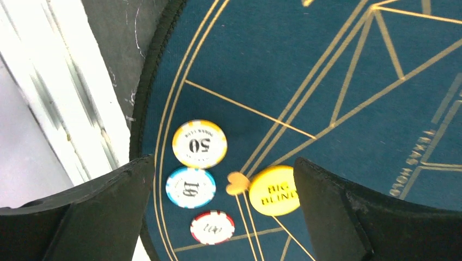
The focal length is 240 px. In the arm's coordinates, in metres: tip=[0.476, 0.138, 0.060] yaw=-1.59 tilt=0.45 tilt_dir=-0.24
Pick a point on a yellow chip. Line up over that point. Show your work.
Yellow chip: pixel (200, 144)
Where the gripper would land: (219, 141)
Error right in the picture: about -0.015 m
Error up in the picture: about -0.002 m
Picture right, in the arm's axes = (cos(yaw), sin(yaw)) = (cos(-1.59), sin(-1.59)) = (-0.019, -1.000)
Picture up, in the arm's axes = (-sin(yaw), cos(yaw)) = (1.000, -0.019)
Move = error right * picture right + error up * picture up = -0.015 * (-0.019, -1.000) + (-0.002) * (1.000, -0.019) = (-0.002, 0.015) m
New position = tip + move = (0.476, 0.138) + (-0.002, 0.015) = (0.474, 0.153) m
Distance to move = sqrt((-0.002)^2 + 0.015^2) = 0.015 m
Lined up already (within 0.02 m)? 0.015 < 0.02, so yes
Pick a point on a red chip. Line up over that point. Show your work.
Red chip: pixel (212, 227)
Where the gripper would land: (219, 141)
Error right in the picture: about -0.007 m
Error up in the picture: about -0.088 m
Picture right, in the arm's axes = (cos(yaw), sin(yaw)) = (cos(-1.59), sin(-1.59)) = (-0.019, -1.000)
Picture up, in the arm's axes = (-sin(yaw), cos(yaw)) = (1.000, -0.019)
Move = error right * picture right + error up * picture up = -0.007 * (-0.019, -1.000) + (-0.088) * (1.000, -0.019) = (-0.088, 0.009) m
New position = tip + move = (0.476, 0.138) + (-0.088, 0.009) = (0.388, 0.147) m
Distance to move = sqrt((-0.088)^2 + 0.009^2) = 0.088 m
Lined up already (within 0.02 m)? 0.088 >= 0.02, so no
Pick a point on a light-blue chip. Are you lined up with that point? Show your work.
Light-blue chip: pixel (190, 187)
Where the gripper would land: (219, 141)
Error right in the picture: about -0.024 m
Error up in the picture: about -0.040 m
Picture right, in the arm's axes = (cos(yaw), sin(yaw)) = (cos(-1.59), sin(-1.59)) = (-0.019, -1.000)
Picture up, in the arm's axes = (-sin(yaw), cos(yaw)) = (1.000, -0.019)
Move = error right * picture right + error up * picture up = -0.024 * (-0.019, -1.000) + (-0.040) * (1.000, -0.019) = (-0.040, 0.025) m
New position = tip + move = (0.476, 0.138) + (-0.040, 0.025) = (0.436, 0.163) m
Distance to move = sqrt((-0.040)^2 + 0.025^2) = 0.047 m
Lined up (within 0.02 m)? 0.047 >= 0.02, so no
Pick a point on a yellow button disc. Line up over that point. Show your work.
Yellow button disc: pixel (275, 190)
Where the gripper would land: (219, 141)
Error right in the picture: about 0.046 m
Error up in the picture: about -0.049 m
Picture right, in the arm's axes = (cos(yaw), sin(yaw)) = (cos(-1.59), sin(-1.59)) = (-0.019, -1.000)
Picture up, in the arm's axes = (-sin(yaw), cos(yaw)) = (1.000, -0.019)
Move = error right * picture right + error up * picture up = 0.046 * (-0.019, -1.000) + (-0.049) * (1.000, -0.019) = (-0.050, -0.045) m
New position = tip + move = (0.476, 0.138) + (-0.050, -0.045) = (0.426, 0.093) m
Distance to move = sqrt((-0.050)^2 + (-0.045)^2) = 0.067 m
Lined up already (within 0.02 m)? 0.067 >= 0.02, so no
